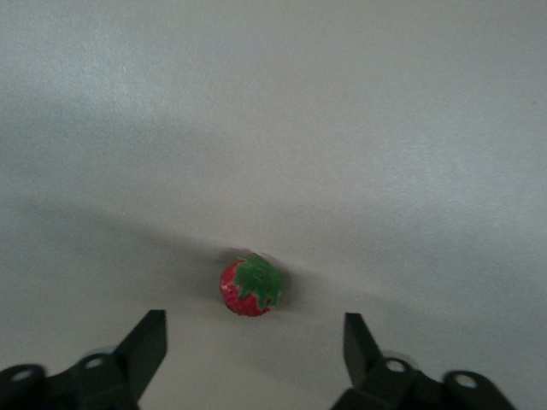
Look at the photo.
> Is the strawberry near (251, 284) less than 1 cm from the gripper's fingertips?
no
